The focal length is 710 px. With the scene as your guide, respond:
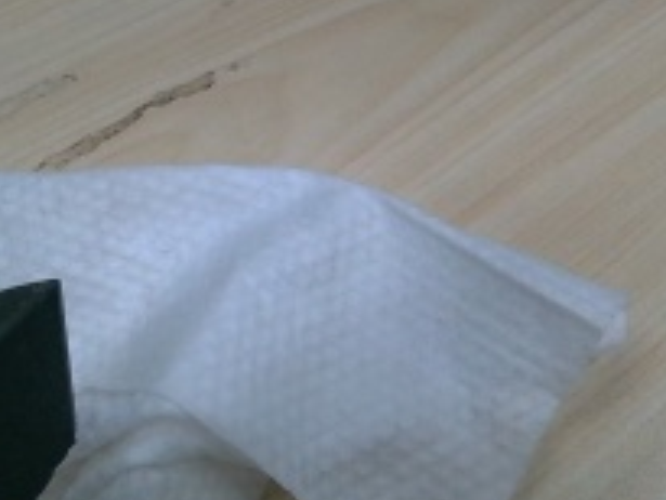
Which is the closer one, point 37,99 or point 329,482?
point 329,482

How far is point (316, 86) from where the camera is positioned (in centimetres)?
18.5

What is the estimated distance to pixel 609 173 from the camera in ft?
0.550

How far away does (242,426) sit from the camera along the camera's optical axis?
0.123 m

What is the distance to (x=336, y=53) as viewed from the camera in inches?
7.51

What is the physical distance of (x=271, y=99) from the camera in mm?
183

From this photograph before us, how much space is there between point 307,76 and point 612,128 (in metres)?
0.078

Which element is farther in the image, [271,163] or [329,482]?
[271,163]

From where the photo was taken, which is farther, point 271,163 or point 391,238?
point 271,163

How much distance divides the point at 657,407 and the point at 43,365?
114 millimetres

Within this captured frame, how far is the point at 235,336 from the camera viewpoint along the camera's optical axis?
0.129 meters

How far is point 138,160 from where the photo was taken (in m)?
0.173

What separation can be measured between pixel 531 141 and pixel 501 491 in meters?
0.086

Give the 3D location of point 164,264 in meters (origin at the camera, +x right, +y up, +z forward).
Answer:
(-0.033, -0.003, 0.137)

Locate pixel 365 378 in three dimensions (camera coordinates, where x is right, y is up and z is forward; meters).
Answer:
(0.006, -0.024, 0.134)

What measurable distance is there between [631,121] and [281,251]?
3.83 inches

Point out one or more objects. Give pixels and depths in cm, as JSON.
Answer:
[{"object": "tissue", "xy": [284, 345], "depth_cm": 13.2}]

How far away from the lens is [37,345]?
84mm
